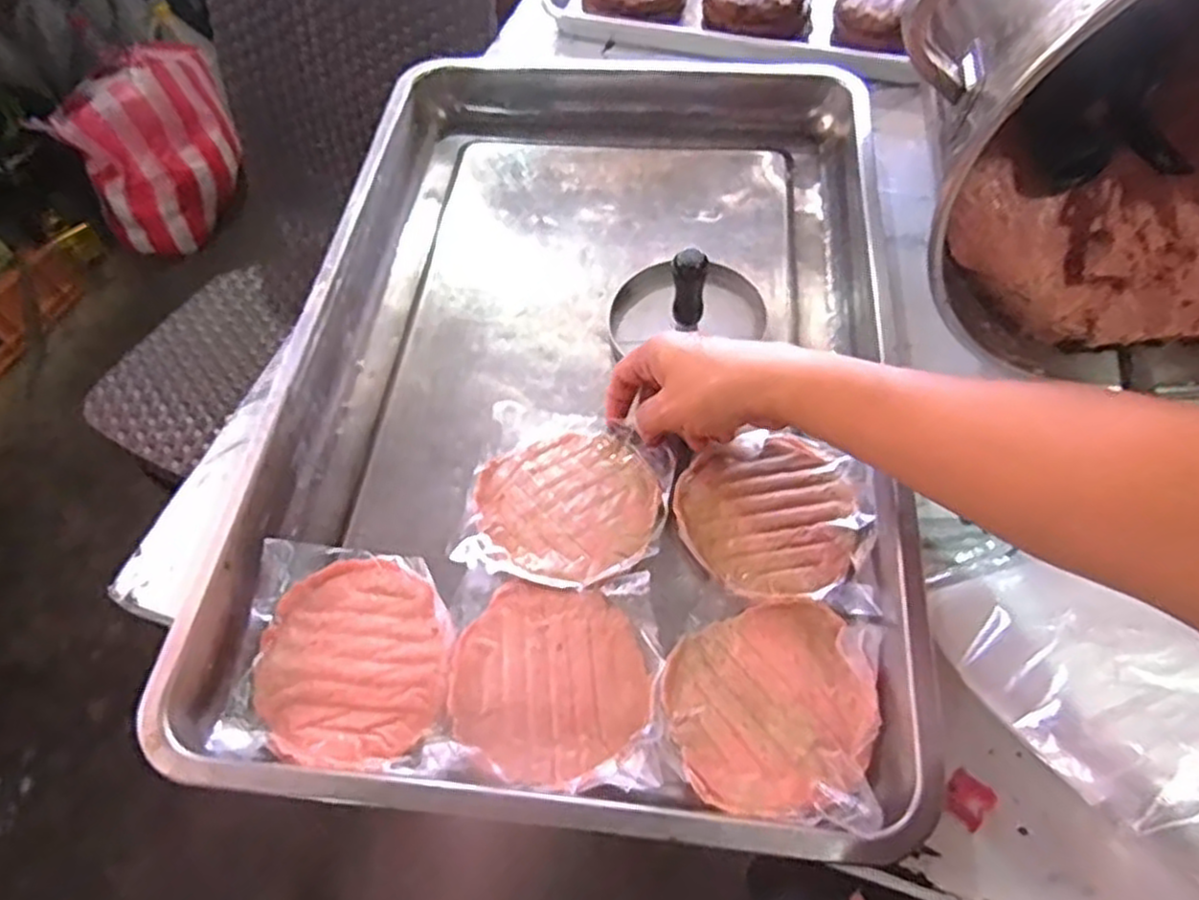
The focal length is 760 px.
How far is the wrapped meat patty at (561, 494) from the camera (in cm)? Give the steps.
Edge pixels: (466, 504), (667, 504)
True size ≈ 12.4 cm
Size in pixels = 667 - 466 = 201 px
Depth = focal length * true size / size in pixels = 760 * 12.4 / 201 = 46.9 cm
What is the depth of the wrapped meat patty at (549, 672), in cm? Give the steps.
Edge pixels: (549, 588), (550, 789)
True size ≈ 10.9 cm
Size in pixels = sqrt((550 - 549)^2 + (789 - 588)^2) = 201 px
Depth = focal length * true size / size in pixels = 760 * 10.9 / 201 = 41.2 cm
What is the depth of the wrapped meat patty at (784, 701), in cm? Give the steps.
Edge pixels: (770, 601), (770, 820)
True size ≈ 11.3 cm
Size in pixels = 820 - 601 = 219 px
Depth = focal length * true size / size in pixels = 760 * 11.3 / 219 = 39.2 cm
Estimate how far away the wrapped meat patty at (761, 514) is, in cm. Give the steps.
Edge pixels: (673, 514), (873, 514)
True size ≈ 11.9 cm
Size in pixels = 873 - 673 = 200 px
Depth = focal length * true size / size in pixels = 760 * 11.9 / 200 = 45.2 cm
